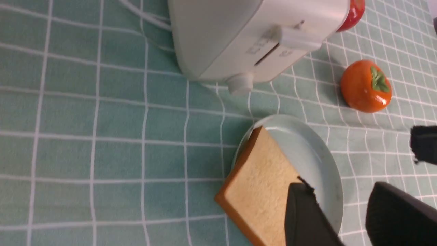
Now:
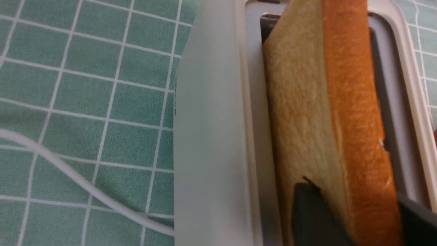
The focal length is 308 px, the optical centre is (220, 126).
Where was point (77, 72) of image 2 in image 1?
out of view
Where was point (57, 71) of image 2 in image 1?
out of view
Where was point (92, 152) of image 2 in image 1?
out of view
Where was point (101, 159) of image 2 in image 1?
out of view
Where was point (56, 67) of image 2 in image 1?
out of view
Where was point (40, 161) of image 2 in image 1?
out of view
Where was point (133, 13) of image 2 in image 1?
out of view
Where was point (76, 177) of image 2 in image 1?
out of view
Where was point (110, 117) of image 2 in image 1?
out of view
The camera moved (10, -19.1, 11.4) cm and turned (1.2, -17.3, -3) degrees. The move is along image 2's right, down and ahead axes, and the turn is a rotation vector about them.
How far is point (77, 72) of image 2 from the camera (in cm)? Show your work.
Match in image 1: out of view, so can't triangulate
Estimated depth ≈ 28.6 cm
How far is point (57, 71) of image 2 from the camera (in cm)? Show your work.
Match in image 1: out of view, so can't triangulate
Estimated depth ≈ 28.1 cm
